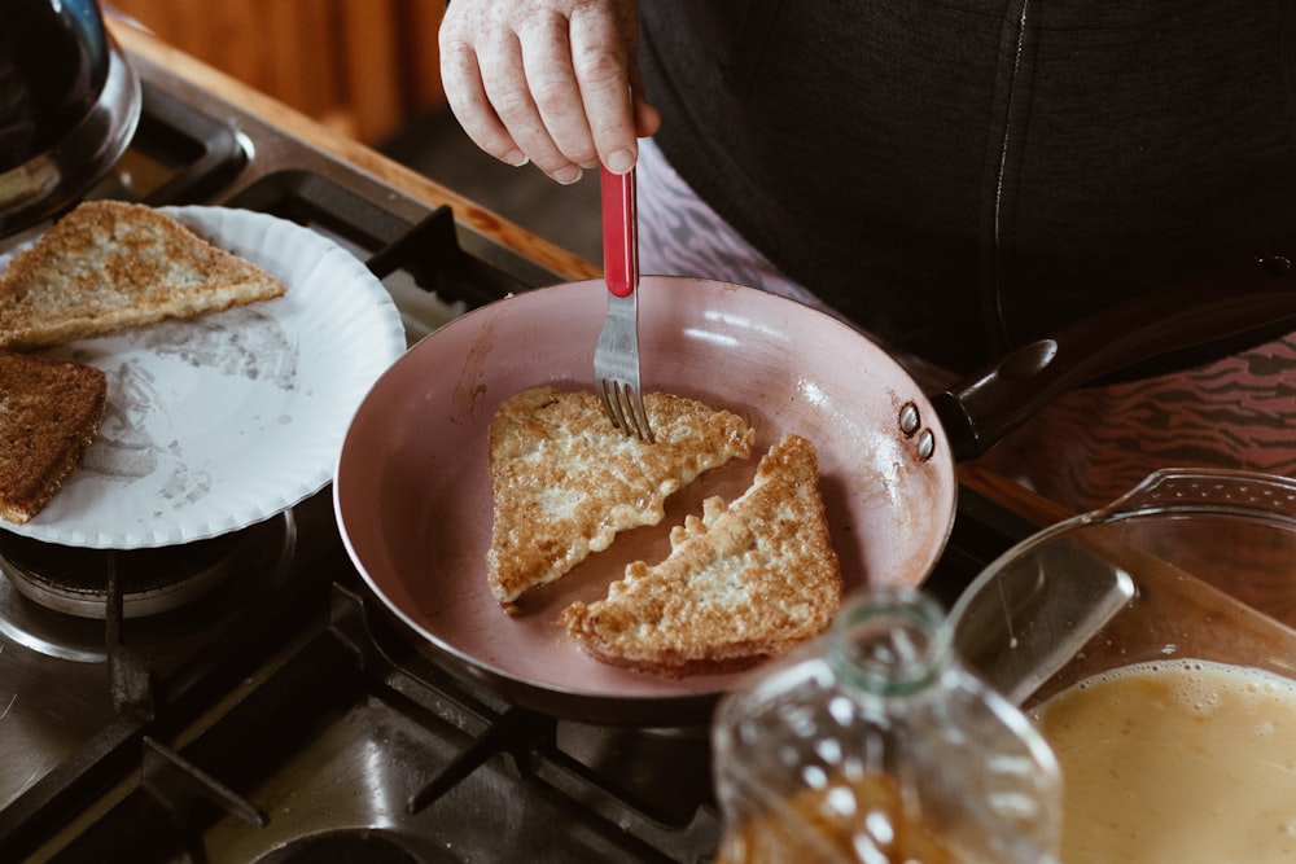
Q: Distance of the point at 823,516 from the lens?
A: 85.4 cm
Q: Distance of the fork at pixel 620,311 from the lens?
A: 89.6 cm
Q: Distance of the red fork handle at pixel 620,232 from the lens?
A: 86.5 cm
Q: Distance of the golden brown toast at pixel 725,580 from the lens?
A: 82.8 cm
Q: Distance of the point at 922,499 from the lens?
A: 84.0 cm
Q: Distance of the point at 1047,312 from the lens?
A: 101.6 cm
